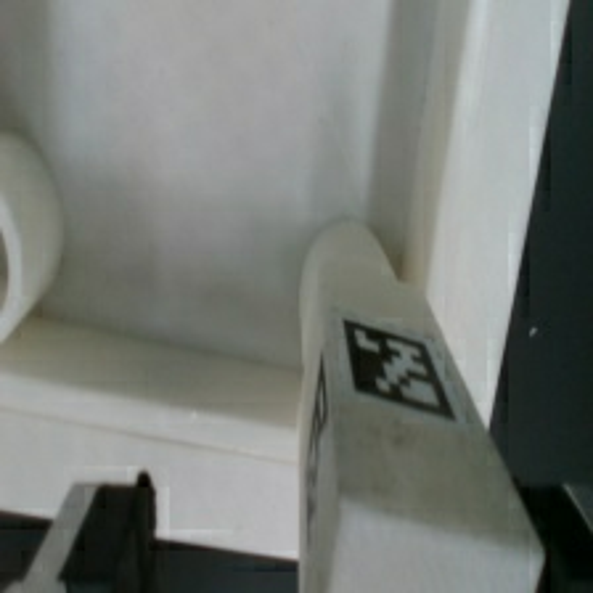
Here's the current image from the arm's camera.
distance camera to the point at 485,178 ... 12 centimetres.
direct distance the point at 382,199–the point at 451,99 ... 3 centimetres.
farther target (the point at 334,409, the point at 99,382) ... The point at 99,382.
the point at 382,199 camera distance ... 15 centimetres.
foreground pick, the point at 271,559 vs the point at 138,271 ... The point at 138,271.
